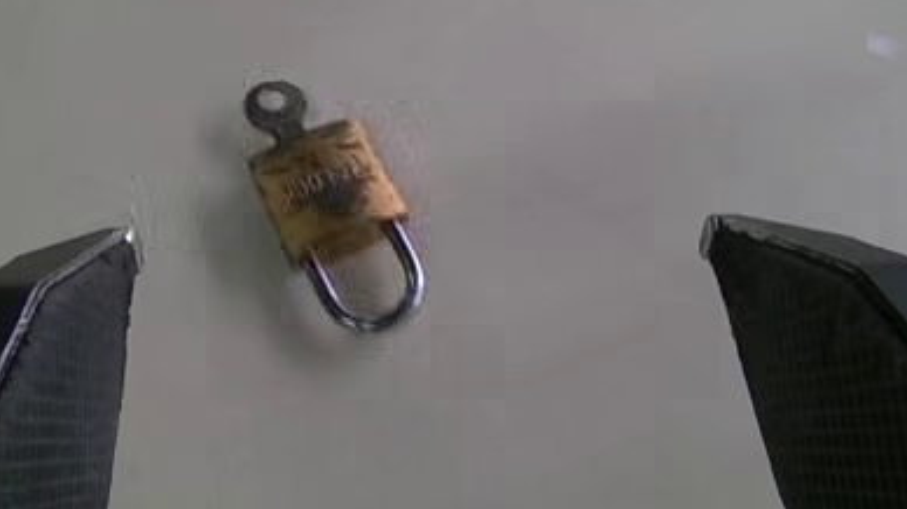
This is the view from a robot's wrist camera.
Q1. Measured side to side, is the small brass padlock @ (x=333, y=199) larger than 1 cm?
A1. yes

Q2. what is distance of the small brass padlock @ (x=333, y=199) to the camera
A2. 17.1 cm

